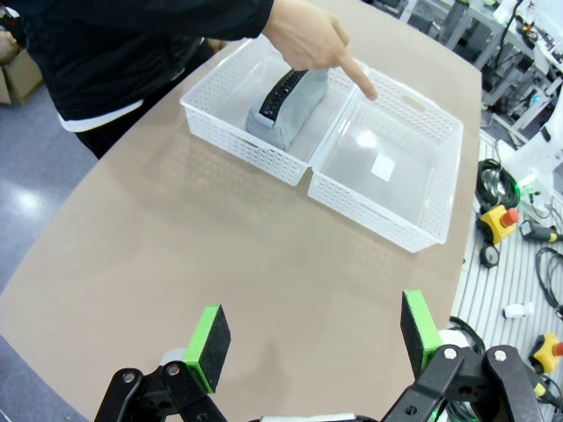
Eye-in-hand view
Which is closer to where the photo was taken from, pixel <97, 393> or pixel <524, 122>? Reply in plain English.
Of pixel <97, 393> and pixel <524, 122>, the shallower in depth is pixel <97, 393>.
What depth does the camera see pixel <376, 76> at? Reply in plain English.
Pixel <376, 76> appears at a camera distance of 549 mm.
Give a pixel on a light grey waist bag, and its distance along the optical axis in mm.
<291, 110>, 480 mm
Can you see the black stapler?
No
